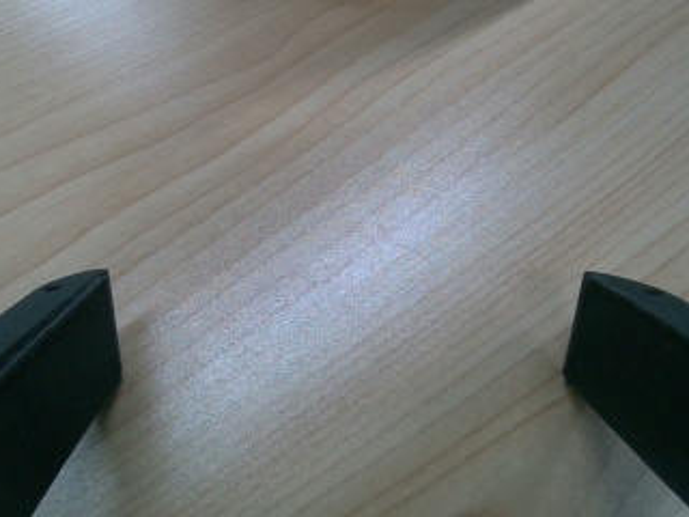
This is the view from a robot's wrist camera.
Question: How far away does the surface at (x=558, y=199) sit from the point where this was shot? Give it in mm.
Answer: 123

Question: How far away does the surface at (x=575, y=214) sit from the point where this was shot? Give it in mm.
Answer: 121

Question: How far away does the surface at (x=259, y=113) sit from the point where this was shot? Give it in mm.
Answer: 129

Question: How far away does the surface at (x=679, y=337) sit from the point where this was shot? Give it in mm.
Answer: 68

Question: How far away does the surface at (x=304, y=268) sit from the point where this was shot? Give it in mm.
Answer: 109

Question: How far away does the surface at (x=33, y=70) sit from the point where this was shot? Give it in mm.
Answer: 130

